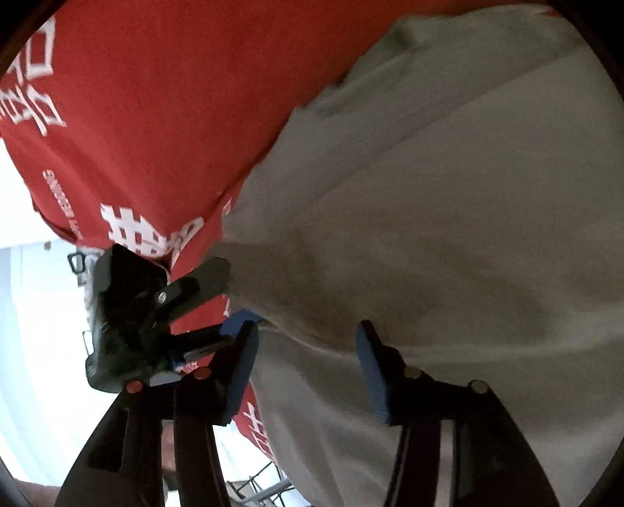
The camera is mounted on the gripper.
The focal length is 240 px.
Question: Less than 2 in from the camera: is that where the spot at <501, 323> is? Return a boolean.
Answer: false

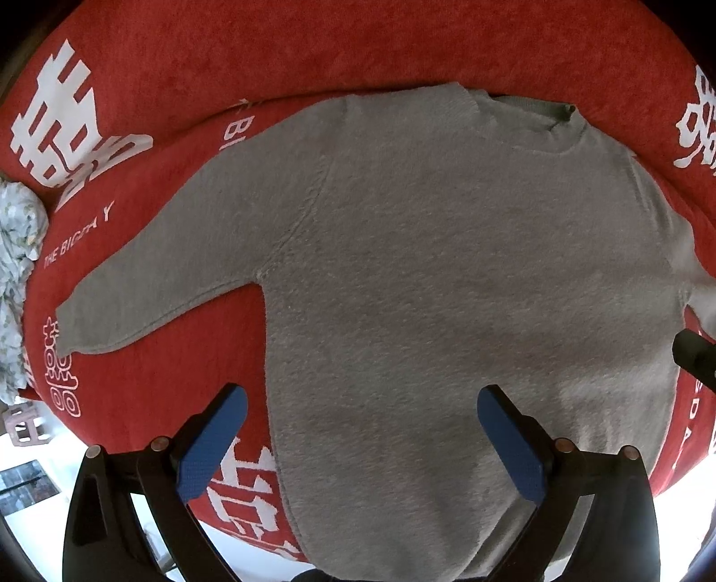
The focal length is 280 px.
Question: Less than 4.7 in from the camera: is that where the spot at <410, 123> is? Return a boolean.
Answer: false

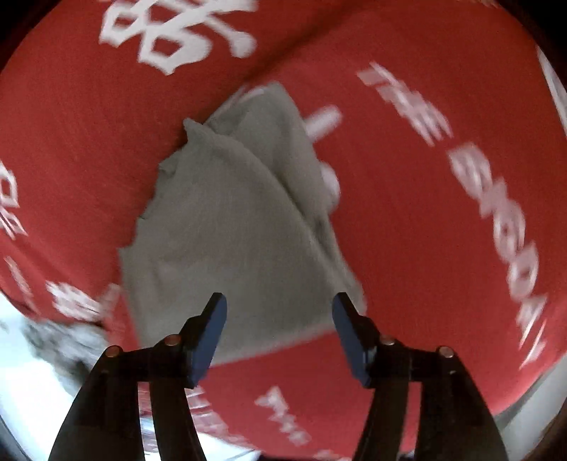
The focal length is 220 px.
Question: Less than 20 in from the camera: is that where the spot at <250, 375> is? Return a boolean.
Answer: true

